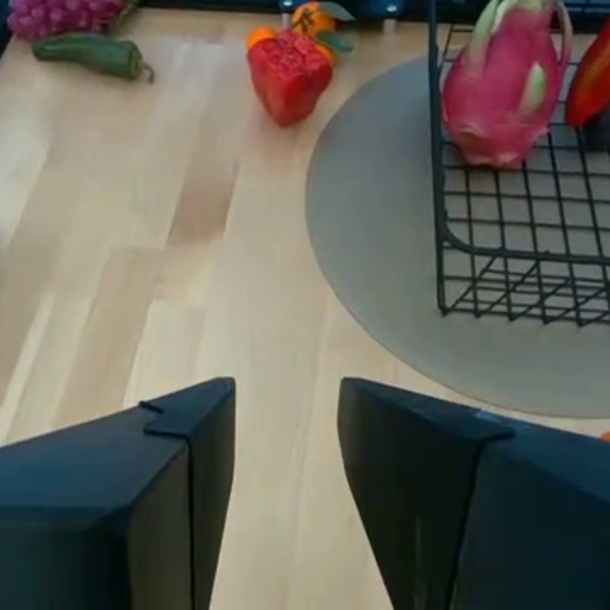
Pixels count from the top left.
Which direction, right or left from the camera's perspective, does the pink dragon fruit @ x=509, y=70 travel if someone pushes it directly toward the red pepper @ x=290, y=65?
left

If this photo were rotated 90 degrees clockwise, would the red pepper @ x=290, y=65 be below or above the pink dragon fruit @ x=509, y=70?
above

